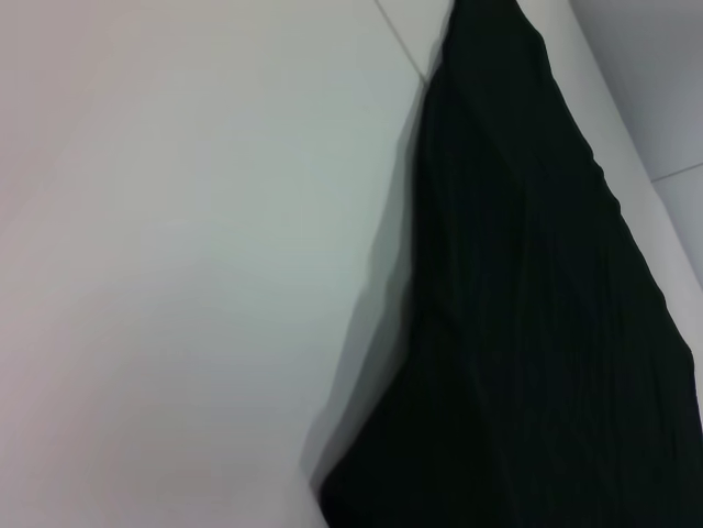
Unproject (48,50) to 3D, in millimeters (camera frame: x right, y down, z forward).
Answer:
(-68, -50, 155)

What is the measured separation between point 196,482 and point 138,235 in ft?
0.193

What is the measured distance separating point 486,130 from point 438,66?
4.9cm

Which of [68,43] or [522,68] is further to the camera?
[522,68]

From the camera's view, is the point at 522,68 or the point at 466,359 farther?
the point at 522,68

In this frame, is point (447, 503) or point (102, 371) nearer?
point (102, 371)

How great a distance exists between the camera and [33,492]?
12.2cm

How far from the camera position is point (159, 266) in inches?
6.40

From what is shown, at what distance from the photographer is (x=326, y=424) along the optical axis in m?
0.197

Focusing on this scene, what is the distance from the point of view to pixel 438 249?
293 mm

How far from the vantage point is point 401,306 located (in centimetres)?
25.5

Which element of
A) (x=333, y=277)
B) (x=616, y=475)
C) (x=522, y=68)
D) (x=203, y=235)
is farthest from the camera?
(x=522, y=68)

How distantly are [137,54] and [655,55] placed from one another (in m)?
0.877

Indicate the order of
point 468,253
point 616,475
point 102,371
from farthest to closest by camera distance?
point 616,475, point 468,253, point 102,371

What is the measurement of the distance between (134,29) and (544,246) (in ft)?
1.008

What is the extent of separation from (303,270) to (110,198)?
0.231ft

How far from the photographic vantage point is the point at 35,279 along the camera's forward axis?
135mm

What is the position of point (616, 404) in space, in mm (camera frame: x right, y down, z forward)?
(183, 91, 454)

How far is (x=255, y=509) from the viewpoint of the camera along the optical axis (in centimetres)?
16.5

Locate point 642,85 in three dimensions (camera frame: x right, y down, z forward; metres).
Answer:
(0.403, -0.248, 0.915)

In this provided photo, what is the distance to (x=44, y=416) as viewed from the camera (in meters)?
0.128

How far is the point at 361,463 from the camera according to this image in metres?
0.204

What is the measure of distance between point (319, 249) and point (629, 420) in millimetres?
340
